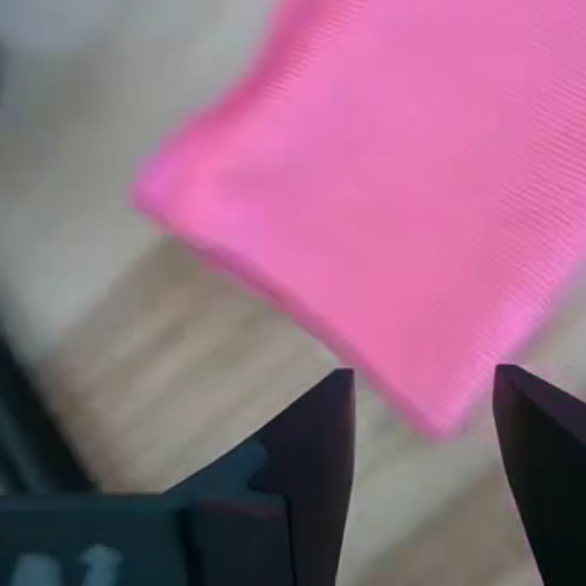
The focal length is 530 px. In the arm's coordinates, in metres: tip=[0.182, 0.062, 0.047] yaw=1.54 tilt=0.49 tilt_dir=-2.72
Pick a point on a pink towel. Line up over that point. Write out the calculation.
Pink towel: at (402, 181)
Going straight down, the gripper lands at: (450, 374)
Error right in the picture ≈ -0.015 m
Error up in the picture ≈ 0.065 m
Picture right, in the arm's axes = (cos(yaw), sin(yaw)) = (cos(1.54), sin(1.54)) = (0.031, 1.000)
Picture up, in the arm's axes = (-sin(yaw), cos(yaw)) = (-1.000, 0.031)
Move = error right × picture right + error up × picture up = -0.015 × (0.031, 1.000) + 0.065 × (-1.000, 0.031) = (-0.065, -0.013) m
Goal = tip + move = (0.182, 0.062) + (-0.065, -0.013) = (0.117, 0.049) m
Distance to move = √((-0.065)² + (-0.013)²) = 0.066 m
Lined up before moving (within 0.02 m)? 0.066 ≥ 0.02, so no
